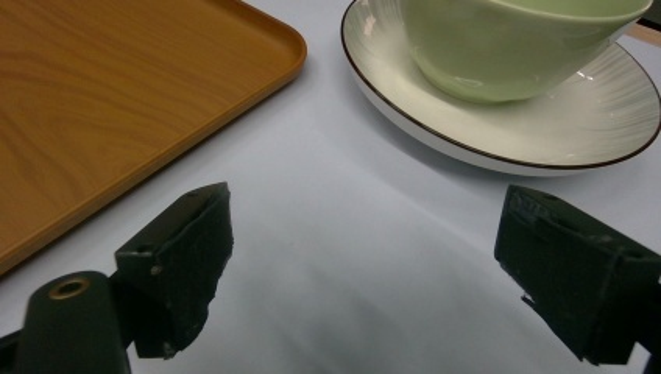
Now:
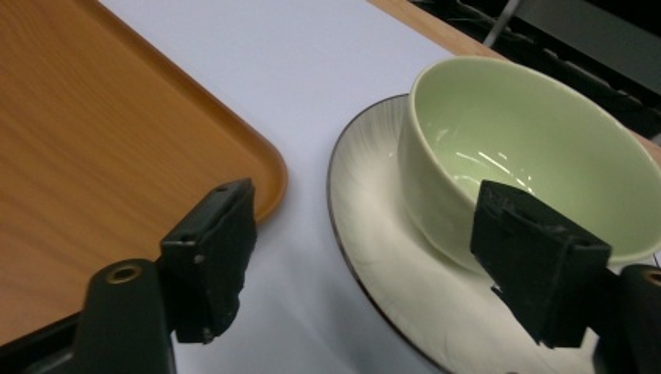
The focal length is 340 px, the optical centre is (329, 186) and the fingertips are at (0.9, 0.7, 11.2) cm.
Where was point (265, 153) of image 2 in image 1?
[284, 34]
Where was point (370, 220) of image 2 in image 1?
[385, 80]
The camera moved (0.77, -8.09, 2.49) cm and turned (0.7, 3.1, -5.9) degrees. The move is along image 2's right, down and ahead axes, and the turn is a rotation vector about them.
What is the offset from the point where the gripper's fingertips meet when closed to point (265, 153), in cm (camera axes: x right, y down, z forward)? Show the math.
Match in image 1: (284, 34)
Lens distortion: small
Without the rotation = (284, 34) rotated by (-0.7, -3.1, 5.9) degrees = (281, 33)
Disparity in y = 33 - 153 = -120 px
Pixels from centre = 33 - 186 = -153 px
Depth = (focal length * move down - pixels from centre * move ahead) / disparity = (340 * (-8.09) - (-153) * 2.49) / (-120) = (-2750.6 - (-380.97)) / (-120) = -2369.63 / (-120) = 19.7 cm
Right of the camera = (x - centre x) * depth / focal length = (265 - 329) * 19.7 / 340 = -3.7 cm
Down from the camera = (y - centre y) * depth / focal length = (153 - 186) * 19.7 / 340 = -1.9 cm
From the fingertips = (right, down, depth) - fingertips = (-3.7, -1.9, 19.7) - (0.9, 0.7, 11.2) = (-4.6, -2.6, 8.5) cm
Is that point where the fingertips would close? no
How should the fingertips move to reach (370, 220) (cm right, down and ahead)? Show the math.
Match in image 1: (385, 80)
Lens distortion: small
Without the rotation = (385, 80) rotated by (-0.7, -3.1, 5.9) degrees = (376, 91)
Disparity in y = 91 - 220 = -129 px
Pixels from centre = 91 - 186 = -95 px
Depth = (focal length * move down - pixels from centre * move ahead) / disparity = (340 * (-8.09) - (-95) * 2.49) / (-129) = (-2750.6 - (-236.55)) / (-129) = -2514.05 / (-129) = 19.5 cm
Right of the camera = (x - centre x) * depth / focal length = (370 - 329) * 19.5 / 340 = 2.4 cm
Down from the camera = (y - centre y) * depth / focal length = (220 - 186) * 19.5 / 340 = 1.9 cm
From the fingertips = (right, down, depth) - fingertips = (2.4, 1.9, 19.5) - (0.9, 0.7, 11.2) = (1.5, 1.2, 8.3) cm
Is that point where the fingertips would close? no
